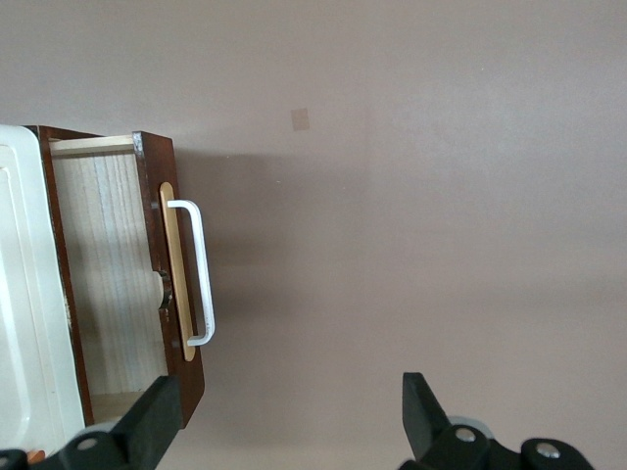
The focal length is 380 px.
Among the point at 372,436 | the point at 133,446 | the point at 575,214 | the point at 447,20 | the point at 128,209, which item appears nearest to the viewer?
the point at 133,446

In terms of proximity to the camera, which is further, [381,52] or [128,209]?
[381,52]

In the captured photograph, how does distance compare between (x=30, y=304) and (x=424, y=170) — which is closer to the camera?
(x=30, y=304)

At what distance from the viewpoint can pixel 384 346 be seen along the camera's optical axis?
0.590 meters

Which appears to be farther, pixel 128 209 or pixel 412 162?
pixel 412 162

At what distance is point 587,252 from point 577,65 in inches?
10.16

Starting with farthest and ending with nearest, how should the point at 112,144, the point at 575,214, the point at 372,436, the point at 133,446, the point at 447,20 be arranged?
1. the point at 372,436
2. the point at 575,214
3. the point at 447,20
4. the point at 112,144
5. the point at 133,446

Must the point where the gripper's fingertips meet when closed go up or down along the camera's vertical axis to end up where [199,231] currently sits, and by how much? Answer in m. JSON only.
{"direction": "up", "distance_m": 0.062}

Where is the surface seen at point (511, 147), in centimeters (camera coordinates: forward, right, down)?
(52.5, 27.2, -12.9)

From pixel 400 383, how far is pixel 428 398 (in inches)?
20.28

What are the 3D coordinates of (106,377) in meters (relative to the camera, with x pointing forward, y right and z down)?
(0.449, -0.250, 0.163)

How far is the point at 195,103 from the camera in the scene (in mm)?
536

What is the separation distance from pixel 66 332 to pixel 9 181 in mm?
156

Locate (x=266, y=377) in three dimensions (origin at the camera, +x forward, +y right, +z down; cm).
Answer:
(61.1, -7.9, 22.1)

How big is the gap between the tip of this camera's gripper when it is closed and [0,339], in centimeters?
29.3

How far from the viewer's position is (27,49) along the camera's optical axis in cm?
53.4

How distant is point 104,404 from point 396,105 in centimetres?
52.6

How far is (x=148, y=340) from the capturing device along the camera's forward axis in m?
0.447

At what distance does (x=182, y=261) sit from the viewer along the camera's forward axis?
0.435 meters

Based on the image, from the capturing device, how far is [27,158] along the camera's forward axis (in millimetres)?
345

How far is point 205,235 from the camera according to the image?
572 millimetres

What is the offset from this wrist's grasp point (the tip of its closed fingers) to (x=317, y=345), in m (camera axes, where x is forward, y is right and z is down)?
(0.432, 0.015, 0.112)

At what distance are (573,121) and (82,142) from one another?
607mm

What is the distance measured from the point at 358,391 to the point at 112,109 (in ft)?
1.855

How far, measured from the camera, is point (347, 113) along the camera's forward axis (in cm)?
52.7

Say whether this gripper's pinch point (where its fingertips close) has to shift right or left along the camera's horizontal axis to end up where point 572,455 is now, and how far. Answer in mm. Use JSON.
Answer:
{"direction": "right", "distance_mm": 74}

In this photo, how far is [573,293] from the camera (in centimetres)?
55.9
